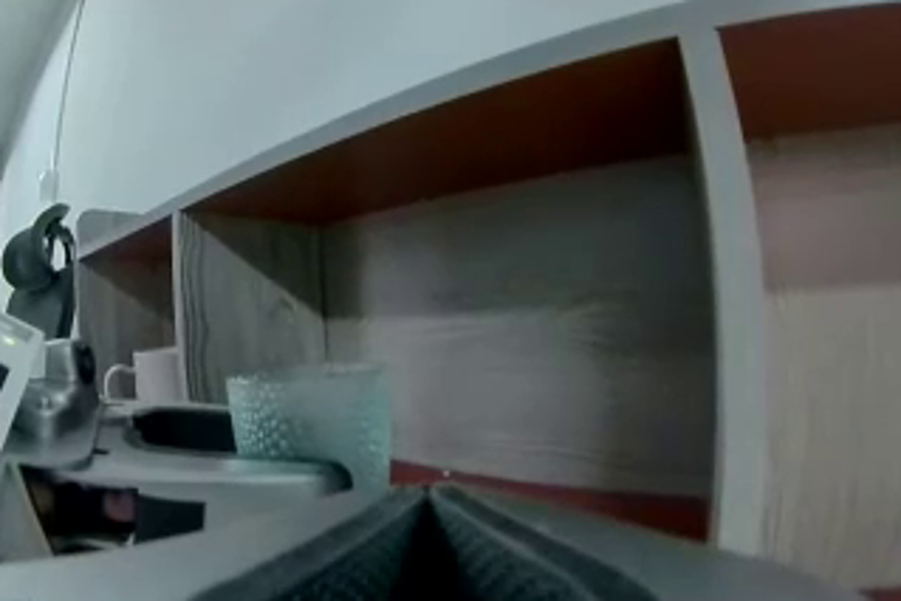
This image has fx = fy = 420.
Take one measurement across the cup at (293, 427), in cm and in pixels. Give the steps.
True size ≈ 6.8 cm
Endpoints: (233, 427), (391, 427)
Size in the image = 391 - 233 = 158 px
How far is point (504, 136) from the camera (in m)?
0.192
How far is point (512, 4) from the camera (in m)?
0.278
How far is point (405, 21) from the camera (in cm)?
33.4
